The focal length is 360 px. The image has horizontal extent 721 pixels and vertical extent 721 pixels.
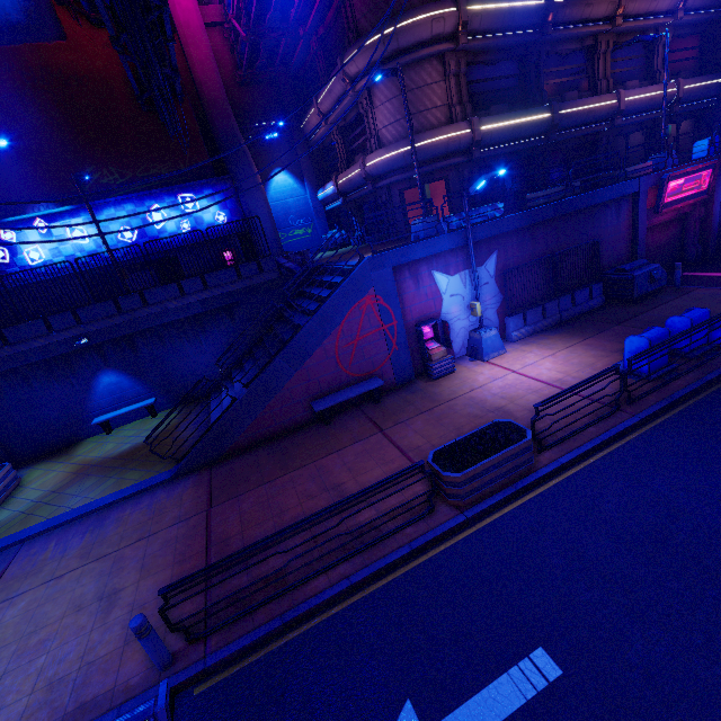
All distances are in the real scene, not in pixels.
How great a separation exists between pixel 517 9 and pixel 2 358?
1050 inches

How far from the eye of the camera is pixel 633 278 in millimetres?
14469

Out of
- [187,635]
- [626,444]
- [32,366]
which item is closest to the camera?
[187,635]

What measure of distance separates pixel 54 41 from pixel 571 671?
94.8 ft

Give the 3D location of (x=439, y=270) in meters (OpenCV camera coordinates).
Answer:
(2.85, -3.21, 12.94)

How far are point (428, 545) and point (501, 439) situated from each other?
8.52 ft

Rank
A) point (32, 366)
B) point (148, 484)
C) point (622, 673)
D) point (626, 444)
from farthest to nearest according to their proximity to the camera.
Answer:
point (32, 366) > point (148, 484) > point (626, 444) > point (622, 673)

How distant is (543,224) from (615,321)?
182 inches

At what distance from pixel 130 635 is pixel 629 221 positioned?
2158cm

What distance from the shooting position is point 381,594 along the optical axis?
6.21 m

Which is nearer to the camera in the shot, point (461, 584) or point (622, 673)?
point (622, 673)

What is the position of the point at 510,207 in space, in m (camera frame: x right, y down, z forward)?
(8.47, -8.60, 20.31)

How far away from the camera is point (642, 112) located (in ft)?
70.9

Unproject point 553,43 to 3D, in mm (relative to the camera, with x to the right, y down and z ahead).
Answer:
(10241, -16810, 19109)

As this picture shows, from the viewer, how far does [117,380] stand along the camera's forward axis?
1542 cm

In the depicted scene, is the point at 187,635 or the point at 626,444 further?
the point at 626,444

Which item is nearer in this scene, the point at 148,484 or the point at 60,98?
the point at 148,484

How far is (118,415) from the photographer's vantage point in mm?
15258

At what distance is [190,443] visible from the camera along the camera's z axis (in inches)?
500

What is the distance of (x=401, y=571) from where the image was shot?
650 centimetres

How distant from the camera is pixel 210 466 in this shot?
1109 centimetres

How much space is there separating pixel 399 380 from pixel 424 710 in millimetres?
9270

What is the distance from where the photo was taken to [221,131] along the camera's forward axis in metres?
21.4
